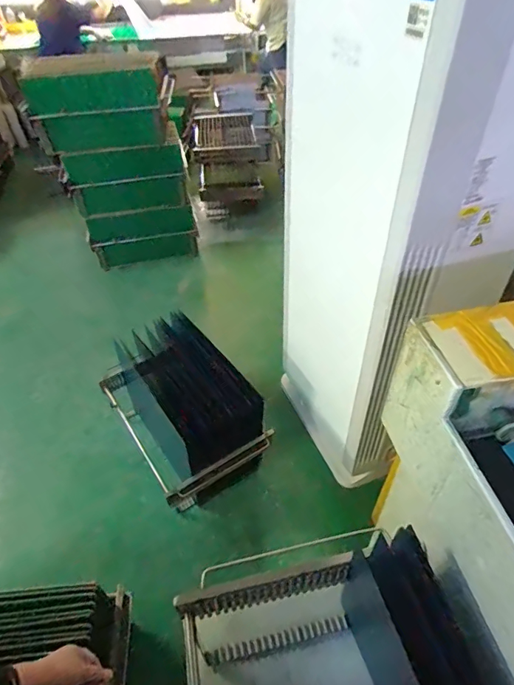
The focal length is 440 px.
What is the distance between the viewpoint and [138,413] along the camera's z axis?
181.3cm

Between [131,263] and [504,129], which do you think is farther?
[131,263]

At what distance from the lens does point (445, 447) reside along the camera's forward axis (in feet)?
2.084

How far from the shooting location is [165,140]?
2.296m

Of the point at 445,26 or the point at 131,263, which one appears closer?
the point at 445,26

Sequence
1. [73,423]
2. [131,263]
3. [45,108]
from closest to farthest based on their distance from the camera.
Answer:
[73,423] < [45,108] < [131,263]

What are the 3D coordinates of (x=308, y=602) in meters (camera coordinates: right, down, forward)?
(0.106, 0.537, 0.901)

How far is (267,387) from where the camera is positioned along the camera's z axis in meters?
1.930

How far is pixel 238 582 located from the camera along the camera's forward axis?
732mm

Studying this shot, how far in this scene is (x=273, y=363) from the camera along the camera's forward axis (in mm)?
2268

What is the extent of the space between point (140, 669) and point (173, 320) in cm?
121.5

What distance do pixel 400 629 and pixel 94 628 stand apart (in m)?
0.726

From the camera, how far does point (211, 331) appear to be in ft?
8.323

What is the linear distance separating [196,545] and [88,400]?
34.05 inches

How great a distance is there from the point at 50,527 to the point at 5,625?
623mm

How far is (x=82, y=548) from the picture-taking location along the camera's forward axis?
152.0cm

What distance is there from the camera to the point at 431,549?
0.702 meters

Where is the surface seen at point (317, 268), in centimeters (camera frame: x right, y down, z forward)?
(23.4, -28.5, 167.6)

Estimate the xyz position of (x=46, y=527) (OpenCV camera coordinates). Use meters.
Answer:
(-0.772, 0.679, 1.603)

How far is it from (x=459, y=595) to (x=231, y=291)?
84.15 inches

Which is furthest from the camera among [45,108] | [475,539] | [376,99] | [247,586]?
[45,108]

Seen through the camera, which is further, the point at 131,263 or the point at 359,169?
the point at 131,263

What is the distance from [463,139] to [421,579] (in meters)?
0.756
